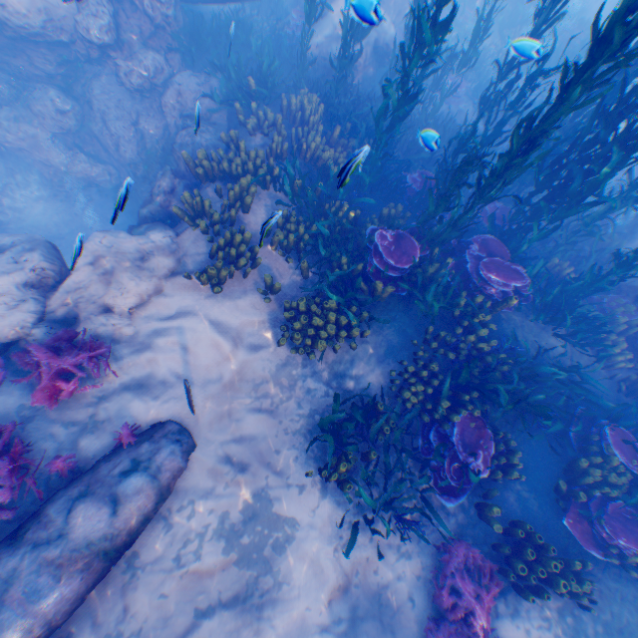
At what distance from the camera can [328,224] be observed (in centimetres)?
705

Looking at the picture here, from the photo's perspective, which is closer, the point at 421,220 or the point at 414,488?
the point at 414,488

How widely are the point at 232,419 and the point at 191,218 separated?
4.40 m

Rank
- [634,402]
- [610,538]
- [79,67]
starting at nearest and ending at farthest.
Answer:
[610,538] → [634,402] → [79,67]

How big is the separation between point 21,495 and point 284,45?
1450 cm

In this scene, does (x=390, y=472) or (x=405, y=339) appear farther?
(x=405, y=339)

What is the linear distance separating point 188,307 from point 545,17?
31.6 feet

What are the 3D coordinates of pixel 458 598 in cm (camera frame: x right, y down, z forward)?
(227, 456, 520)

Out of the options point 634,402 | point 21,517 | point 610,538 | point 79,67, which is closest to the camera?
point 21,517

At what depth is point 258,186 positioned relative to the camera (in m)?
7.79

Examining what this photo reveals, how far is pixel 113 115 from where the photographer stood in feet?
36.2

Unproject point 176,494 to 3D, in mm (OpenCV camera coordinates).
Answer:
(-2312, 2863, 5191)

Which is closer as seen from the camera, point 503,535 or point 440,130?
point 503,535

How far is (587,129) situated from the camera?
577cm

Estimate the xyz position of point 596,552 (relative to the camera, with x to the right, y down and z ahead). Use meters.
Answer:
(4.92, 4.14, 5.65)

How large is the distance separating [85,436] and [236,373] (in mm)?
2608

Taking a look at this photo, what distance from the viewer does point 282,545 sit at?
528cm

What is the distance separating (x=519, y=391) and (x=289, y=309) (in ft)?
16.2

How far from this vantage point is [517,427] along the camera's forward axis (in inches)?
265

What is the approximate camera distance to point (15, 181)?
11828 mm

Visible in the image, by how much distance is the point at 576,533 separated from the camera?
224 inches

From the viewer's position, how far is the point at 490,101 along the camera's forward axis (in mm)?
8109

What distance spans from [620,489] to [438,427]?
3.36m
